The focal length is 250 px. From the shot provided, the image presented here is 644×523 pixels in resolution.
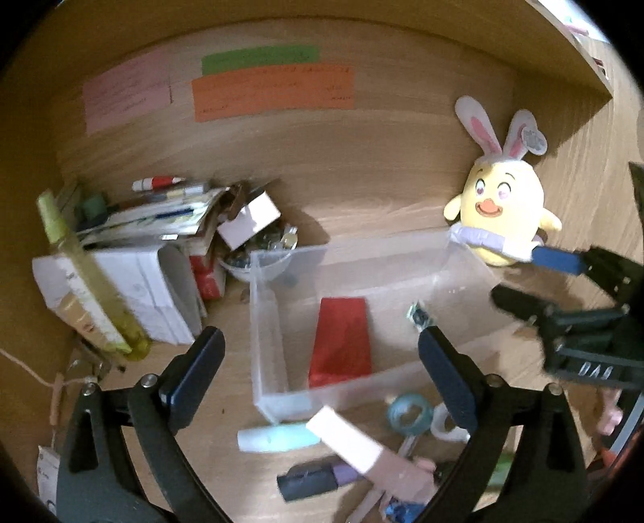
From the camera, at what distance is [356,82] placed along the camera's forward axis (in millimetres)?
262

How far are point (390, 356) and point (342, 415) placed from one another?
8.3 centimetres

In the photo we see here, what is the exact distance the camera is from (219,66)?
214 millimetres

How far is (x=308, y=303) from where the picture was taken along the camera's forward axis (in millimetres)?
304

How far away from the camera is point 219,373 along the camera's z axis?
227 mm

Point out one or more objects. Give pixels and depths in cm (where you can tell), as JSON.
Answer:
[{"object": "clear plastic bin", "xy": [258, 322]}, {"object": "teal tape roll", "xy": [409, 412], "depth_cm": 19.0}, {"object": "dark inlay", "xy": [421, 316], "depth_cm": 25.9}, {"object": "red packet", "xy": [341, 341], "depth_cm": 23.5}, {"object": "pale blue tube", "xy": [277, 438], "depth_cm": 16.8}, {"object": "yellow-green spray bottle", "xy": [80, 273]}]

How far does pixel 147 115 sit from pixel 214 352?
31.9 centimetres

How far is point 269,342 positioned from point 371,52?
1.207ft

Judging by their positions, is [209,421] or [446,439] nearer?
[446,439]

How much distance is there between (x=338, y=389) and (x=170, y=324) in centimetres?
19.2

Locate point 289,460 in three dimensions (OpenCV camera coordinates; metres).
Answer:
(-0.029, 0.172, 0.162)

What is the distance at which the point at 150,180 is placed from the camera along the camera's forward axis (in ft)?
0.869

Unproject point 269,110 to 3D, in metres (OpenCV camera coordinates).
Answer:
(-0.067, -0.191, 0.267)

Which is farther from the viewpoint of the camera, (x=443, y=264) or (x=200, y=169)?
(x=443, y=264)

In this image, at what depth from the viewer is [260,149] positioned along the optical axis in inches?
11.66

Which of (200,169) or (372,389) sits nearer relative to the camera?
(372,389)

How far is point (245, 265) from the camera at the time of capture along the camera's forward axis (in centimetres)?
28.2

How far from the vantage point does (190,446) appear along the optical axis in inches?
6.26
